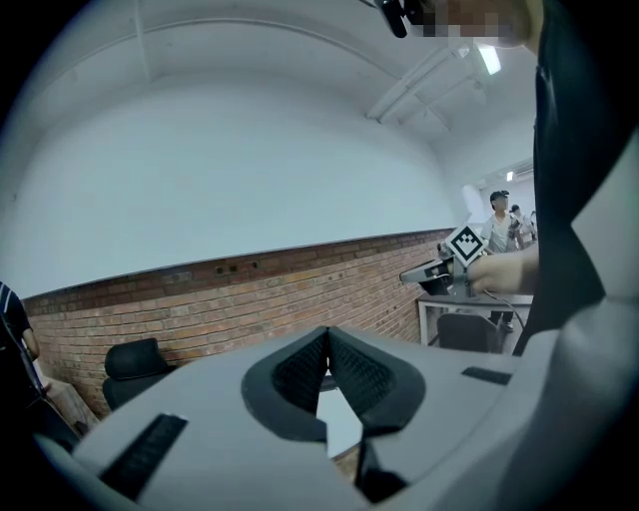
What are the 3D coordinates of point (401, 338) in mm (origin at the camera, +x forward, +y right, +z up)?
(1255, 787, -822)

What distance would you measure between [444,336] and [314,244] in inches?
47.98

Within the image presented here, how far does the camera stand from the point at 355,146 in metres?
1.11

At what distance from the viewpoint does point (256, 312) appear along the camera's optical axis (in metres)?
0.78

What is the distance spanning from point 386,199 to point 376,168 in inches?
11.94

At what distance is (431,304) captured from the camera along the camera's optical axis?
1235mm

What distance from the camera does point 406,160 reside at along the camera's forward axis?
1.49 metres

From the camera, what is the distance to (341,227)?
0.92 metres

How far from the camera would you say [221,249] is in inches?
24.28

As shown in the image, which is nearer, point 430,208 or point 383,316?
point 383,316

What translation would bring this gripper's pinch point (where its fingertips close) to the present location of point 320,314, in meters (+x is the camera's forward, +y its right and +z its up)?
(0.829, -0.008, -0.338)

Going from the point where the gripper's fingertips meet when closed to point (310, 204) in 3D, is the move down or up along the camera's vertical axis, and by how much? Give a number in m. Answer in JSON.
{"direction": "up", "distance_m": 0.346}

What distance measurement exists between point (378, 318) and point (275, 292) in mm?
862

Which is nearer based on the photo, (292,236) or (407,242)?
(292,236)

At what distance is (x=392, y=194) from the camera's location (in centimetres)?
122.6

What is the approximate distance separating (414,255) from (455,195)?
1.92 meters

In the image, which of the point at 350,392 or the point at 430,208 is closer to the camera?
the point at 350,392

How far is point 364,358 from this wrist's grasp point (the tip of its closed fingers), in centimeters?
4.4

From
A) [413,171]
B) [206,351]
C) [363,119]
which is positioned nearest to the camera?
[206,351]

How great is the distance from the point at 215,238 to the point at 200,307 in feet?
1.29

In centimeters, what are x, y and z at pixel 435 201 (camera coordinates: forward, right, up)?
(169.8, 155.9, 73.0)

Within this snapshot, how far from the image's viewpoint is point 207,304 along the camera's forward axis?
0.67 m

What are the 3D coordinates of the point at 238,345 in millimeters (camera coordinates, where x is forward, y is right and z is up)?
(701, -459, -507)

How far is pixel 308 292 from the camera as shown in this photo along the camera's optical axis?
36.33 inches

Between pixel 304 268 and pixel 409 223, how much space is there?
1.08m

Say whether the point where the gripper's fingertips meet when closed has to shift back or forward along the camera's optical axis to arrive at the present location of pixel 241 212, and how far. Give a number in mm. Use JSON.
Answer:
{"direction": "forward", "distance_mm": 562}

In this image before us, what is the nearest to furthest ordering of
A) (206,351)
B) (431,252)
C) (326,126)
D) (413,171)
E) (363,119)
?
(206,351) → (326,126) → (363,119) → (413,171) → (431,252)
